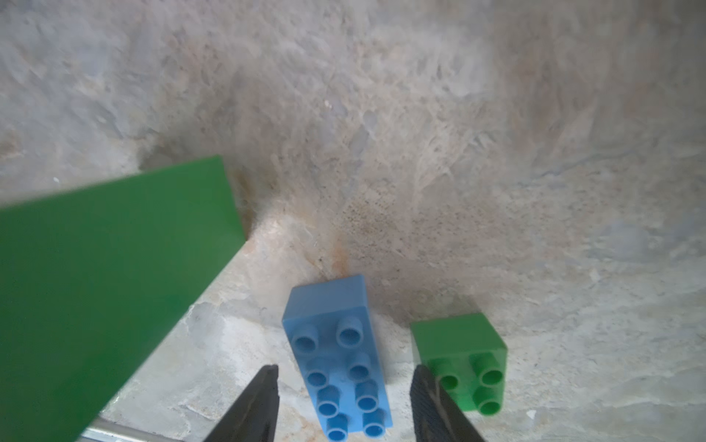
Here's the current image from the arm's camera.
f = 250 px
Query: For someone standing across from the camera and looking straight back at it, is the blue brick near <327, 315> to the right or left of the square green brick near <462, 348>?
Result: right
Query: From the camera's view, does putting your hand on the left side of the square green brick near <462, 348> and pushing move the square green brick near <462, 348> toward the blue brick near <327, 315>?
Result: no
